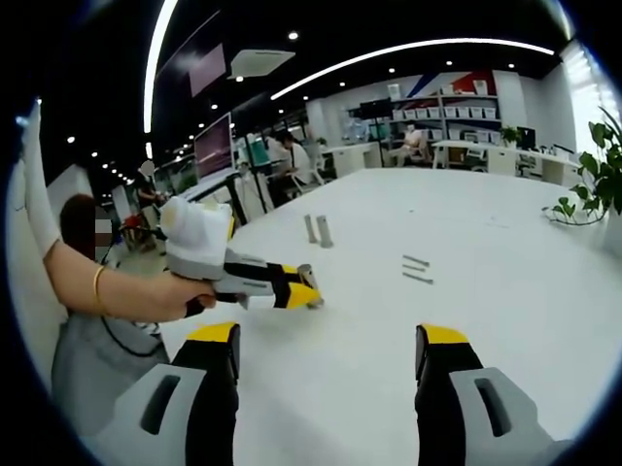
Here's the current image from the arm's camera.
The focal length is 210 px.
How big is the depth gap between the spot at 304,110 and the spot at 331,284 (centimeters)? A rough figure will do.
519 centimeters
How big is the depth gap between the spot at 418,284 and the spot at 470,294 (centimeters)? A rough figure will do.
5 centimeters
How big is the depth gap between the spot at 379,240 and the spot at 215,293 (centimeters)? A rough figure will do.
21 centimeters
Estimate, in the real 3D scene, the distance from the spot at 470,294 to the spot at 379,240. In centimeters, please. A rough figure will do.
22 centimeters
